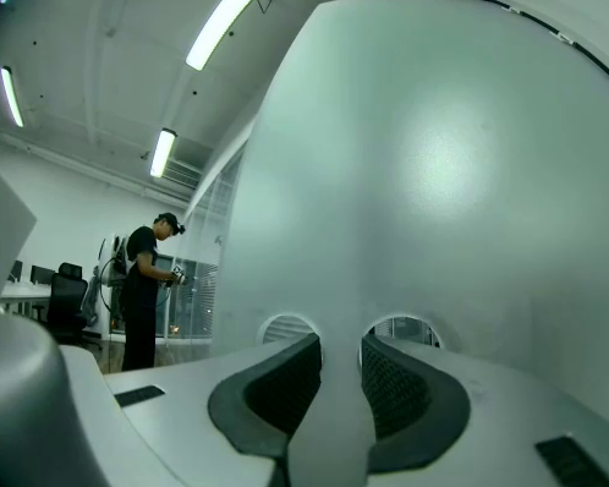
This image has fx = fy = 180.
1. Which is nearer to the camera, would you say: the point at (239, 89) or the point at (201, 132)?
The point at (239, 89)
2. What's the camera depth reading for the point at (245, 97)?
2.27 metres
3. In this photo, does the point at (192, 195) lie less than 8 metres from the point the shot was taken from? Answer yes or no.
Yes
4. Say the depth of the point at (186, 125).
2.72 metres
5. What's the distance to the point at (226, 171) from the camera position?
1.78 metres
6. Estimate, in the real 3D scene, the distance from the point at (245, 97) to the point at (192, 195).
2.32 metres
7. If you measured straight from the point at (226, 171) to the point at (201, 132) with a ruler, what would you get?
2.01 metres
